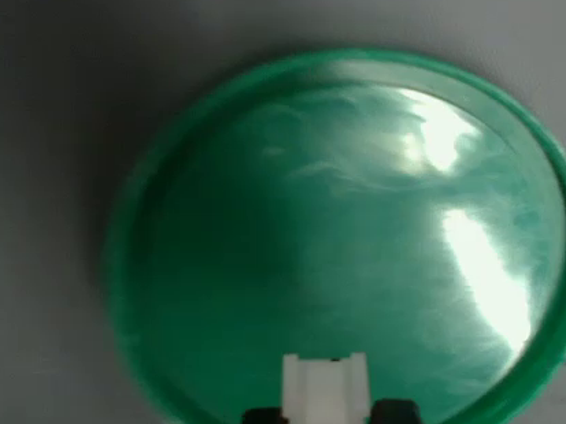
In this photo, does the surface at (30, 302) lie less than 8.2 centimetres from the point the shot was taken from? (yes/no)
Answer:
No
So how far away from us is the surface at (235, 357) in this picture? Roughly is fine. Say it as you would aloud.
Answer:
Fifteen centimetres
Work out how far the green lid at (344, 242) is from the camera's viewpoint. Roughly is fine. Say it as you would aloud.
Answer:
Fourteen centimetres
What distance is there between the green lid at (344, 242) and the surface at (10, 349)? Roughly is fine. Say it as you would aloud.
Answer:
Seven centimetres
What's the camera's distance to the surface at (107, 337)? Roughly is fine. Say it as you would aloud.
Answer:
Sixteen centimetres
